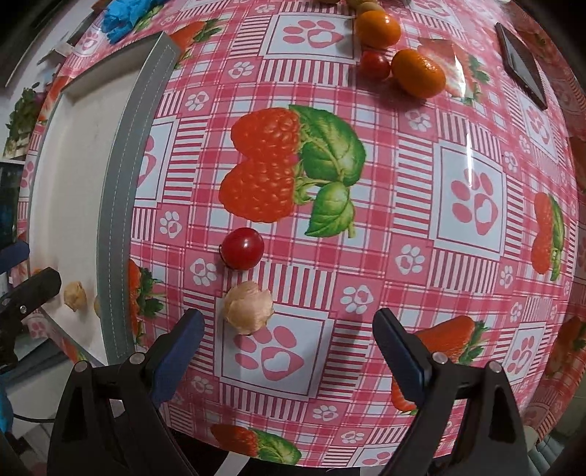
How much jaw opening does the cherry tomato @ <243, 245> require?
2.5 centimeters
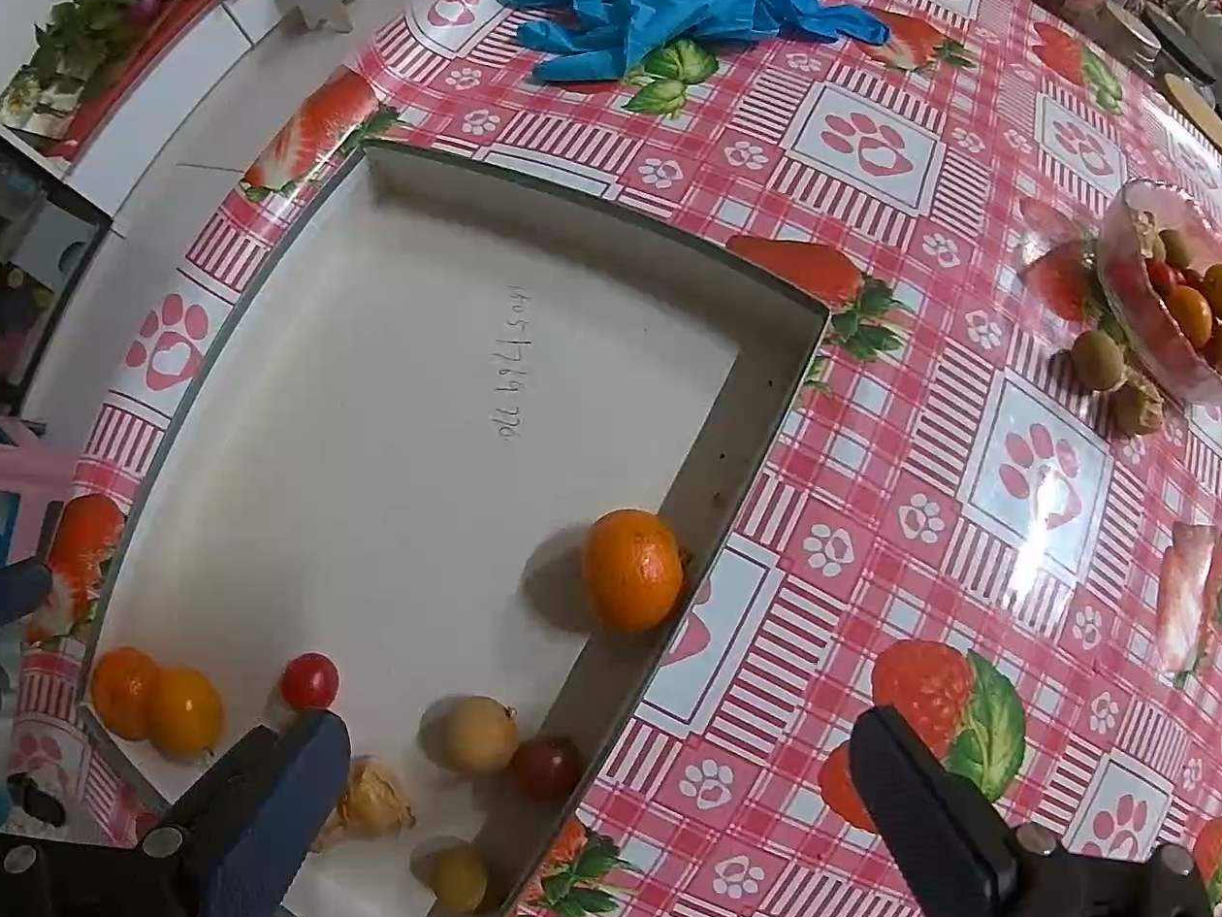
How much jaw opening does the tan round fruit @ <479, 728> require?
2.4 centimeters
